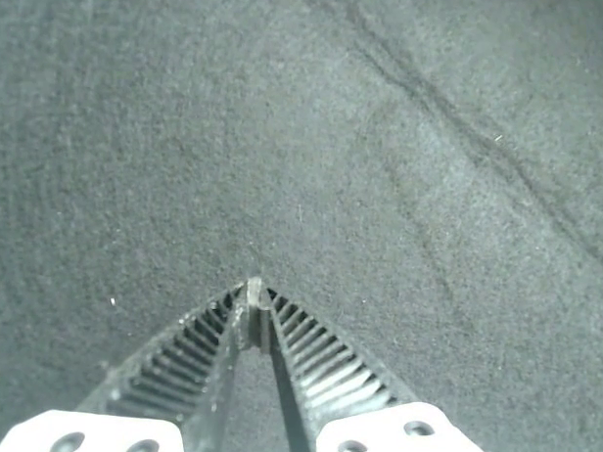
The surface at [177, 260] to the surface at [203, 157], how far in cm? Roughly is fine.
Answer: 3 cm.
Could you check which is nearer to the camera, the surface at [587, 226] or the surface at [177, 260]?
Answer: The surface at [177, 260].
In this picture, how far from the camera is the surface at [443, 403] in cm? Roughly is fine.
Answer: 15 cm.
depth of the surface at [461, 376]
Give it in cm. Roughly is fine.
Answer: 15 cm.
